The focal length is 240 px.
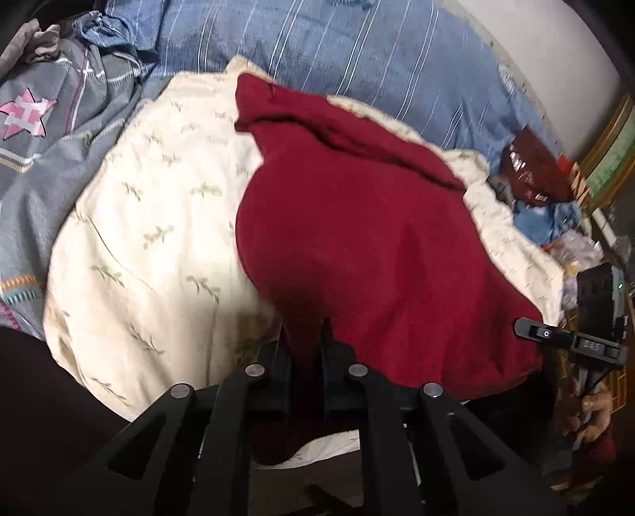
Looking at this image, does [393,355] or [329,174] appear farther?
[329,174]

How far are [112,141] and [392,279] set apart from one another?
304mm

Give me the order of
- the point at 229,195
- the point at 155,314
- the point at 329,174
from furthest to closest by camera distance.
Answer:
the point at 329,174
the point at 229,195
the point at 155,314

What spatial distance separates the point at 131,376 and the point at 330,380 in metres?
0.11

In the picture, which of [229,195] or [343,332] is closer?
[343,332]

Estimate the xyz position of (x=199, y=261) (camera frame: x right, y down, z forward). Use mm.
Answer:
(-71, 1, 154)

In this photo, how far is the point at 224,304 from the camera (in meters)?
0.15

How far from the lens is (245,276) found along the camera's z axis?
0.16 m

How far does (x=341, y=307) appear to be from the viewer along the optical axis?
0.468ft

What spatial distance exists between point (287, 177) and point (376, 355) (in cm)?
14.7

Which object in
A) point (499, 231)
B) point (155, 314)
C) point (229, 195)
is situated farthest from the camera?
point (499, 231)

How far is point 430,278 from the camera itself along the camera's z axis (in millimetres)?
192

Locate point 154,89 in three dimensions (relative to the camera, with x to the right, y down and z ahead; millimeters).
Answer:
(-239, -269, 259)

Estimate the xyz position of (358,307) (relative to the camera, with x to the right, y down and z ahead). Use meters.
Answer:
(0.033, 0.030, 0.149)

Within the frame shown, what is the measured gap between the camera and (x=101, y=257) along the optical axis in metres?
0.12

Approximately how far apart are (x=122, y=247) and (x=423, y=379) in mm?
232

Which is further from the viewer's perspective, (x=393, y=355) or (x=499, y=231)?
(x=499, y=231)

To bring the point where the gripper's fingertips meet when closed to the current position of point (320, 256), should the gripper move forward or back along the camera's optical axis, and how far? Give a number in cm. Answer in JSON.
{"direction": "forward", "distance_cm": 2.3}

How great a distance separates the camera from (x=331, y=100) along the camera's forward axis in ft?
1.36

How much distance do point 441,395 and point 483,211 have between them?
0.44 metres

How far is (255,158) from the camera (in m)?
0.22

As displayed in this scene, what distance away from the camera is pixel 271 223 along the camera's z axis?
0.16m

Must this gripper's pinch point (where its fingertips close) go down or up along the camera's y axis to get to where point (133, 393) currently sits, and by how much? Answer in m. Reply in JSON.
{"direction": "down", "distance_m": 0.040}

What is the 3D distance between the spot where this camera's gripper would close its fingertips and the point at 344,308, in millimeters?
27

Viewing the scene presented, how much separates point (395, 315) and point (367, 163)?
198mm

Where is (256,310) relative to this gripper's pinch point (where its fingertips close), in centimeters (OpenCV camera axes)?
(-3.3, -0.1, 2.8)

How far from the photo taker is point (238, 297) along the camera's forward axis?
0.16 metres
